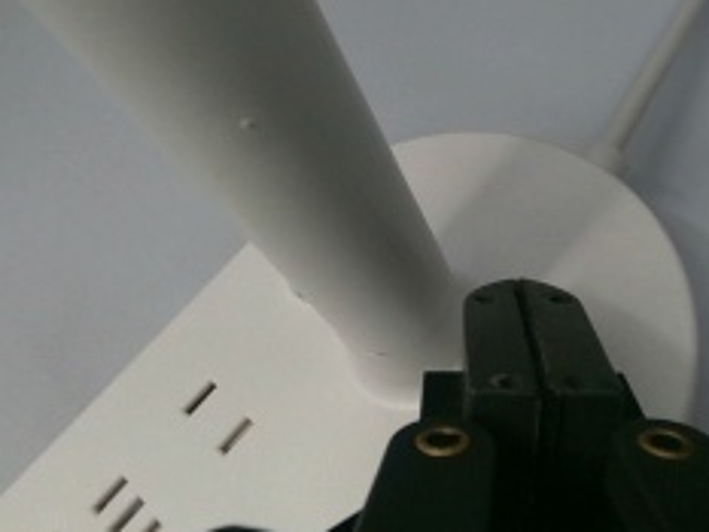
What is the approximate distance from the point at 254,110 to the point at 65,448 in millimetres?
106

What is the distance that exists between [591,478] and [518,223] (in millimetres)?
69

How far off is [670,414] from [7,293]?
20.3 cm

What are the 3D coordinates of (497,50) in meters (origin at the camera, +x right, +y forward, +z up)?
(0.044, 0.198, 0.066)

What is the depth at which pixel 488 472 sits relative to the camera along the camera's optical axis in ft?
0.20

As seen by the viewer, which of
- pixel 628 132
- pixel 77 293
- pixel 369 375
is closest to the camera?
pixel 369 375

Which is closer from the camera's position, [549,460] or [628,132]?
[549,460]

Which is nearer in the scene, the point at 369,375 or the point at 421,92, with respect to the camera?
the point at 369,375

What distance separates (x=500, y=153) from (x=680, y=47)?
7.4 centimetres

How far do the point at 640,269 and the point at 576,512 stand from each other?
0.196 ft

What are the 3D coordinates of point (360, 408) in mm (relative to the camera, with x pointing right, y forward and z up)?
(1, 121, -26)

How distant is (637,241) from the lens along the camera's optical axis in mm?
117

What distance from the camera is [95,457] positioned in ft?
0.46

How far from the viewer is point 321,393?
126 millimetres

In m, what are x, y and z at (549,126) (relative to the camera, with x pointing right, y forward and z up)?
(0.053, 0.176, 0.038)

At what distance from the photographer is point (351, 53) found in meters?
0.22

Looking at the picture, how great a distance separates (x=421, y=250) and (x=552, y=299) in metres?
0.02

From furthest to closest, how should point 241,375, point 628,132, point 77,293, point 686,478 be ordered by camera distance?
point 77,293, point 628,132, point 241,375, point 686,478

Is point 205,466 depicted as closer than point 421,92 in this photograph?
Yes

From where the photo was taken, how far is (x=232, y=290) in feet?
0.48

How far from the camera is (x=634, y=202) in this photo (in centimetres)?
12.2

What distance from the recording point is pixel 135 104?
0.216 ft

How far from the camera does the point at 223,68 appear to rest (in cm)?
6.1
